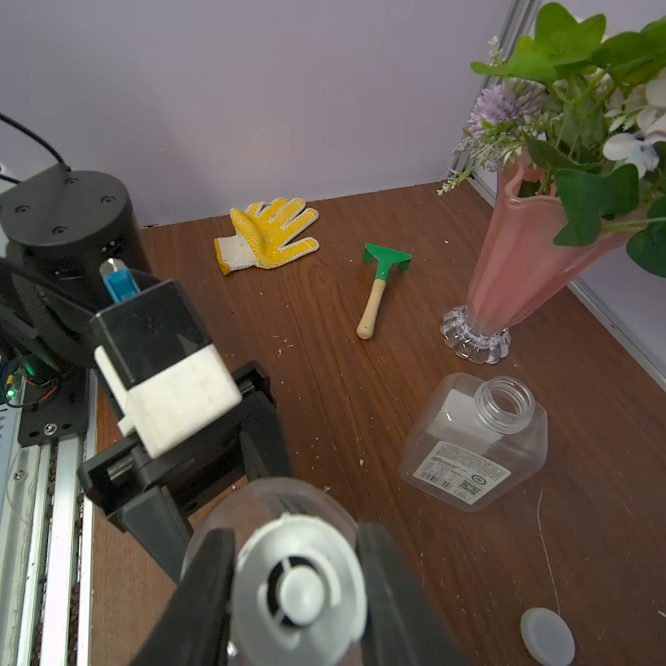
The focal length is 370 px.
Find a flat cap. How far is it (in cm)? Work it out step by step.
Pixel: (547, 634)
Edges: (521, 636), (573, 636)
Span in pixels = 573 - 521 = 52 px
Physical span ~ 4.7 cm
Depth = focal length * physical span / span in pixels = 370 * 4.7 / 52 = 33.4 cm
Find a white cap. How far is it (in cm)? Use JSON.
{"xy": [294, 581], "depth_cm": 7.2}
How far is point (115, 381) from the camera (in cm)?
12.5
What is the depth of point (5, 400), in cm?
45.5
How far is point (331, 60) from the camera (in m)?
0.581
